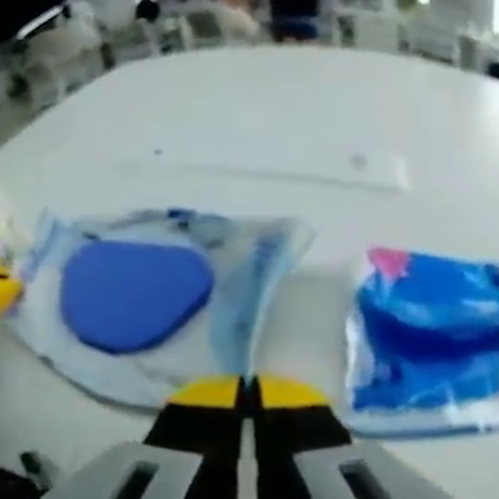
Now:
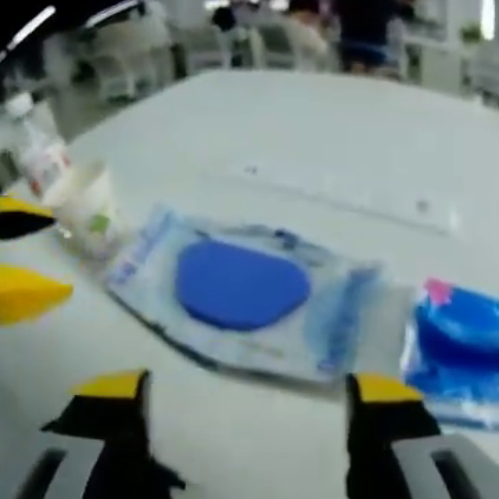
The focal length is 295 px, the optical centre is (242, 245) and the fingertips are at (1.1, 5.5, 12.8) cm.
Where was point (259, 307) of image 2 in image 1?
[154, 316]
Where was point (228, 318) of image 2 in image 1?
[119, 338]
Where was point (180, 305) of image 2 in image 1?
[70, 330]
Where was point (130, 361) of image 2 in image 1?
[26, 405]
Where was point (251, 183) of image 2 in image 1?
[159, 167]
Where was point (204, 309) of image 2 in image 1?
[93, 332]
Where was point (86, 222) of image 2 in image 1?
out of view
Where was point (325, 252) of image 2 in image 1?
[224, 224]
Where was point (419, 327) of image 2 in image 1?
[365, 318]
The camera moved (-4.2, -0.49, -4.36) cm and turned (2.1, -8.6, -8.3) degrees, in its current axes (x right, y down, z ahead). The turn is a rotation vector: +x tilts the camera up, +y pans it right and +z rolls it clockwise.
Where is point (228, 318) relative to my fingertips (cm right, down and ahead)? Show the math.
Match in image 1: (119, 338)
Lens distortion: too large to triangulate
Depth by eye: about 19.5 cm
Right of the camera = (x - centre x) * depth / focal length = (228 - 242) * 19.5 / 295 = -0.9 cm
Down from the camera = (y - centre y) * depth / focal length = (318 - 245) * 19.5 / 295 = 4.8 cm
Offset = (right, down, depth) - fingertips = (-0.9, 4.8, 19.5) - (1.1, 5.5, 12.8) = (-2.0, -0.7, 6.7) cm
Between the fingers? no
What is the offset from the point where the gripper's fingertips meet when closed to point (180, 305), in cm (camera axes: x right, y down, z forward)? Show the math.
Match in image 1: (70, 330)
Lens distortion: too large to triangulate
Depth by eye: about 21.4 cm
Right of the camera: about -4.6 cm
Down from the camera: about 4.5 cm
Offset = (right, down, depth) - fingertips = (-4.6, 4.5, 21.4) - (1.1, 5.5, 12.8) = (-5.7, -1.0, 8.6) cm
Between the fingers? no
